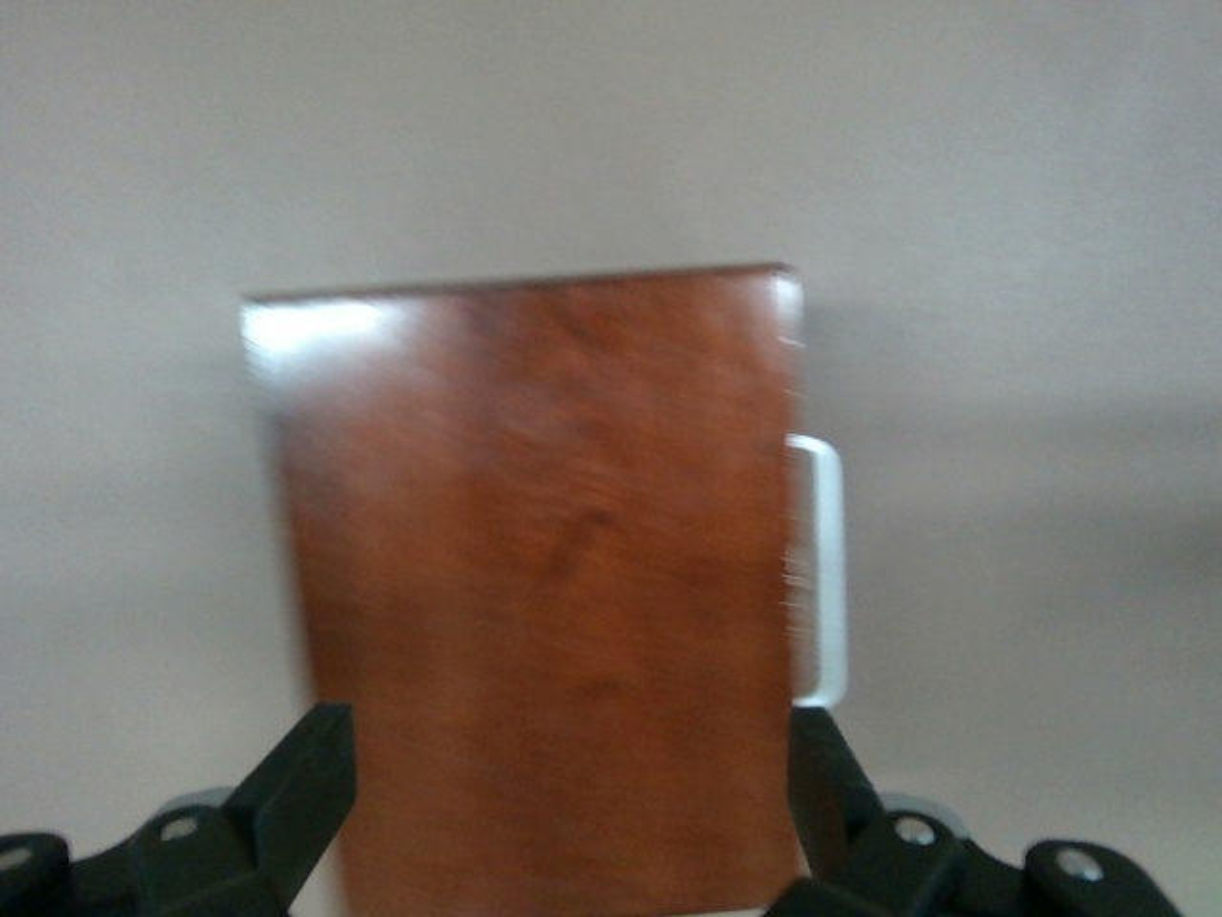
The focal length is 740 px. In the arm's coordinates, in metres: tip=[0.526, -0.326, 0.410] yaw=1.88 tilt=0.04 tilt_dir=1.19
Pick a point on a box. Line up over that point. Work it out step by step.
Box: pixel (545, 575)
Where the gripper would land: (582, 543)
Error right in the image ≈ -0.020 m
Error up in the image ≈ -0.016 m
Image right, in the arm's axes = (cos(yaw), sin(yaw)) = (cos(1.88), sin(1.88)) = (-0.304, 0.953)
Image up, in the arm's axes = (-sin(yaw), cos(yaw)) = (-0.953, -0.304)
Move = error right * image right + error up * image up = -0.020 * (-0.304, 0.953) + (-0.016) * (-0.953, -0.304) = (0.021, -0.014) m
New position = tip + move = (0.526, -0.326) + (0.021, -0.014) = (0.547, -0.340) m
Distance to move = sqrt(0.021^2 + (-0.014)^2) = 0.025 m
Lined up before the move (within 0.02 m)? 0.025 >= 0.02, so no
